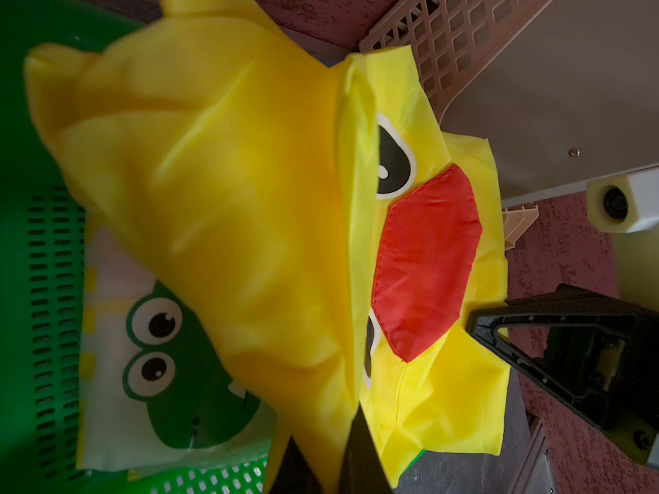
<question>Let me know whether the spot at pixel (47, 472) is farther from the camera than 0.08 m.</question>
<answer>Yes.</answer>
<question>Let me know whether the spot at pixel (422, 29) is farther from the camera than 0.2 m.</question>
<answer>Yes.</answer>
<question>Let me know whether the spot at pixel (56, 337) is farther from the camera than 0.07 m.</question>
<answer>Yes.</answer>
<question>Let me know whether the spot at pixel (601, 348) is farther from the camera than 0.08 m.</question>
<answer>Yes.</answer>
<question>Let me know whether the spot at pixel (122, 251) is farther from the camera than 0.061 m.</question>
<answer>Yes.</answer>
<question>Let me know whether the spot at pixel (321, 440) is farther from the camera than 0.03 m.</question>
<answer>Yes.</answer>
